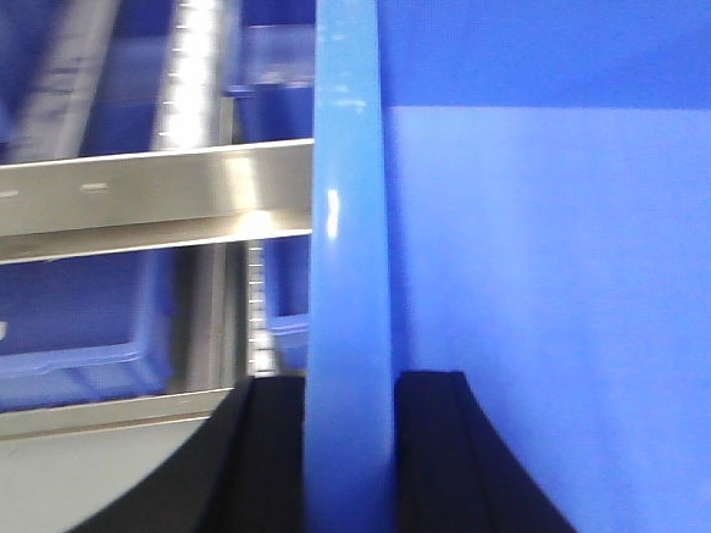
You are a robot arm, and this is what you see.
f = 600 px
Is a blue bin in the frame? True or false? true
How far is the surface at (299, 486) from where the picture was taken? 8.7 cm
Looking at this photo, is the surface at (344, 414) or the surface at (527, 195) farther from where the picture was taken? the surface at (527, 195)
